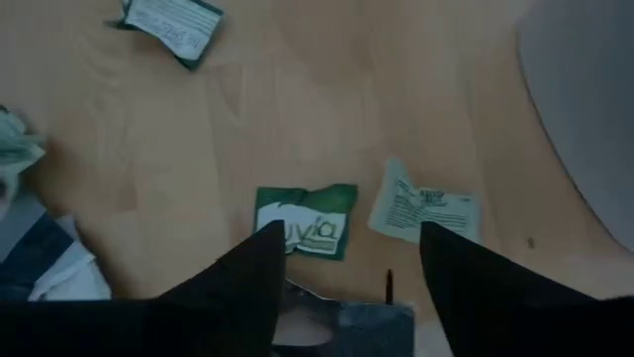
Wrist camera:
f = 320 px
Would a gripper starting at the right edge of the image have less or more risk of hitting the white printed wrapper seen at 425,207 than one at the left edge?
more

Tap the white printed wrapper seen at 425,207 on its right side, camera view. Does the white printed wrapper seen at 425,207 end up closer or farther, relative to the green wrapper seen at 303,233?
closer

